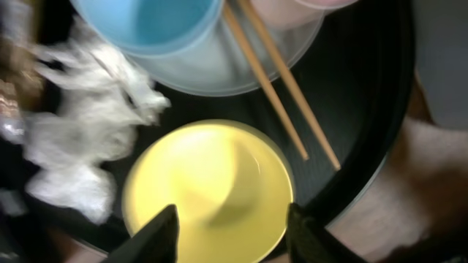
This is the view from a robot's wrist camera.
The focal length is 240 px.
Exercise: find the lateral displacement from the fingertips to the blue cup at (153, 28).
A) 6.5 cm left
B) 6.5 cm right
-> A
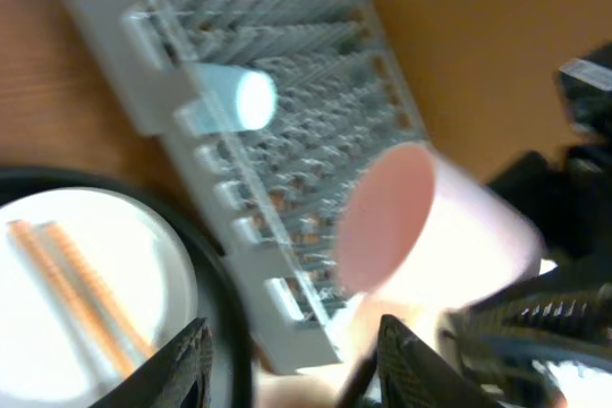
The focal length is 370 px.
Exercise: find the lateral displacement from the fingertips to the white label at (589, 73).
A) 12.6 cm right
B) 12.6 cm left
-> A
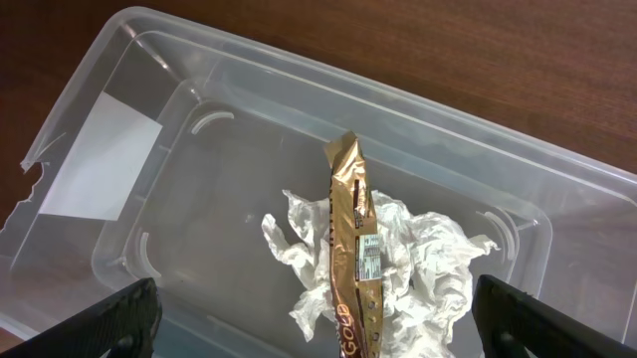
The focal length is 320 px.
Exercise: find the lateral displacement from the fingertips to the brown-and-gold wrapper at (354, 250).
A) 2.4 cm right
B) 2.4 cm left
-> A
